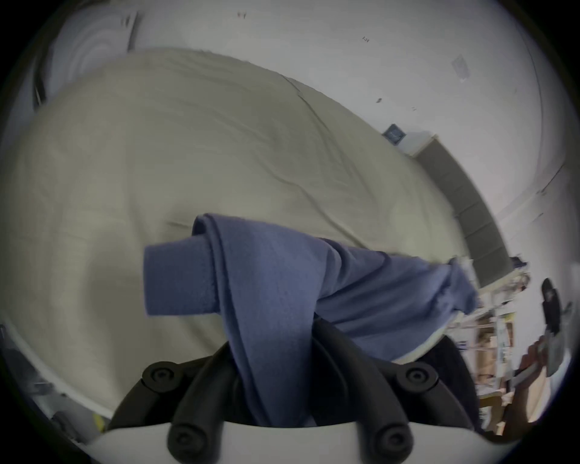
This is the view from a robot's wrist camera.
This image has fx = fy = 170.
**Question:** nearer the camera? pixel (363, 166) or pixel (350, 185)
**Answer:** Pixel (350, 185).

**Question:** Relative to pixel (188, 178), how far back does pixel (332, 213) sit?
**Answer:** 64 mm.

**Question:** Looking at this photo, is pixel (405, 228) or pixel (359, 218) farther from where the picture was taken?
**Answer:** Pixel (405, 228).

**Question:** how far away is pixel (363, 166) from pixel (350, 185)
**Answer:** 116 mm.

**Question:** How far are pixel (188, 178) and pixel (405, 228) from each other?
**Answer:** 362 mm.

**Question:** Is pixel (231, 171) less than 100 mm away from where the picture was taken? (Y/N)
**Answer:** N.

